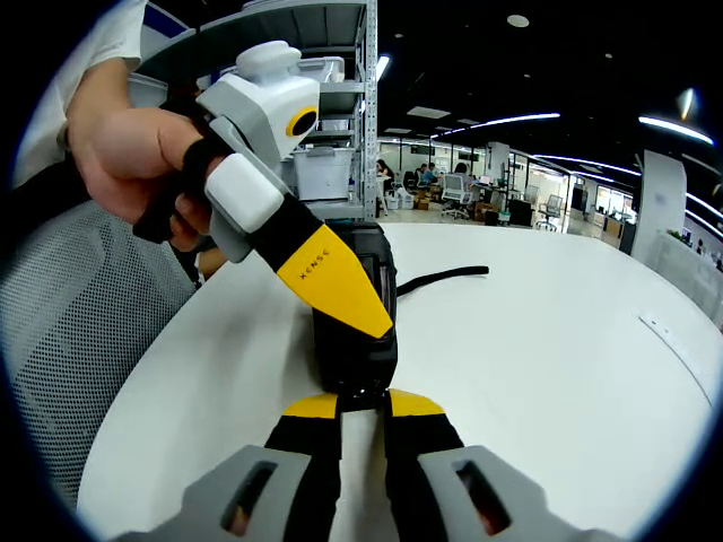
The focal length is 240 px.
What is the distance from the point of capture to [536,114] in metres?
2.900

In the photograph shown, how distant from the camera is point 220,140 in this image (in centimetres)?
8.5

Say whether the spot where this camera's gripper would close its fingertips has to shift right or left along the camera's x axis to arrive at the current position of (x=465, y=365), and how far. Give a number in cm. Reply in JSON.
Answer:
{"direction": "right", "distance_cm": 6.5}

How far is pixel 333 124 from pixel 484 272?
2.147 meters

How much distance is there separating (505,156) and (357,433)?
662.4cm

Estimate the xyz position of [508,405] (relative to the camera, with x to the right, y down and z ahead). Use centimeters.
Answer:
(8.6, 7.7, 10.9)

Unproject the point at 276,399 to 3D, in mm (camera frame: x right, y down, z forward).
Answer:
(-53, 71, 121)

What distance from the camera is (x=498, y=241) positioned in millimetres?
425

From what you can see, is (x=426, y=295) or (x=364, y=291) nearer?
(x=364, y=291)

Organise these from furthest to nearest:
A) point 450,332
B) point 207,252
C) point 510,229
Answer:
point 207,252
point 510,229
point 450,332

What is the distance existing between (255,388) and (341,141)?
8.169 ft

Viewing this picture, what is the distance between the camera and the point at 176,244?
0.415ft

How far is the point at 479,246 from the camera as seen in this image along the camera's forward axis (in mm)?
387

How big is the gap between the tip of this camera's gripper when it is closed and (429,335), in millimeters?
70

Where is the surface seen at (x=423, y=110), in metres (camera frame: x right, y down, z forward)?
(1.263, -3.722, 4.203)

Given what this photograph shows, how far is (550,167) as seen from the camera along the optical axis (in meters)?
4.533

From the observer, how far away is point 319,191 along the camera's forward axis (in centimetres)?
108.4

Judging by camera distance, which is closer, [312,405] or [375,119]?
[312,405]

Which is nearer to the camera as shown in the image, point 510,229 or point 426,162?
point 510,229

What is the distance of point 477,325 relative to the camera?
18.5 centimetres

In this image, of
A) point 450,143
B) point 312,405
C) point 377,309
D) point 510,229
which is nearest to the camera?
point 312,405

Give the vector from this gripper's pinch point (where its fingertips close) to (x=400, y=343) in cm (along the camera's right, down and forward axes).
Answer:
(2.1, -1.4, 4.4)

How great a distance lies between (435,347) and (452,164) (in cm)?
626.1

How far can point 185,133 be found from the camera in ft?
0.271

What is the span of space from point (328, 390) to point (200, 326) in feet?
0.462

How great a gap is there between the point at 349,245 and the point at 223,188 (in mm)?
67

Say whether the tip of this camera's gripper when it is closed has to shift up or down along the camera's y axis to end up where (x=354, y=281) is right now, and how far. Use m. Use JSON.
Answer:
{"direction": "up", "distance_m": 0.060}
